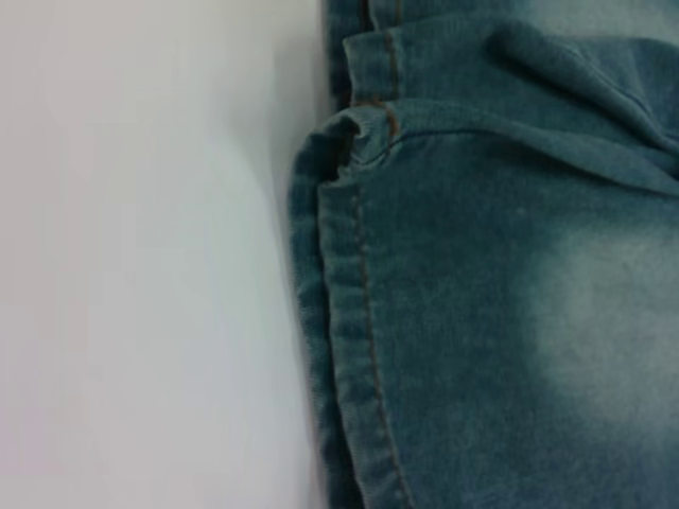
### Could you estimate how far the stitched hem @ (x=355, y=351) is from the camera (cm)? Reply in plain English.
The image puts the stitched hem @ (x=355, y=351) at a depth of 21 cm.

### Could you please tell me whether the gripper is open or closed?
No gripper is visible.

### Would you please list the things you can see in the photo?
I can see blue denim fabric with stitched edges lying against a plain, whitish surface.

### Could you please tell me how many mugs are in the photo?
There are none.

